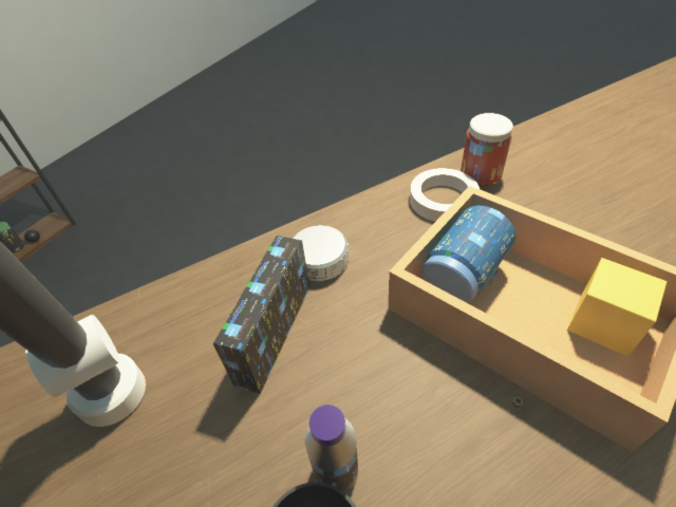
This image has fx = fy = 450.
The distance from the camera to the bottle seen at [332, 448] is 37 centimeters.
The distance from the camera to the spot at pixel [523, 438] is 47 centimeters.
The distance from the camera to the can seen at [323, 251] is 62 centimeters.
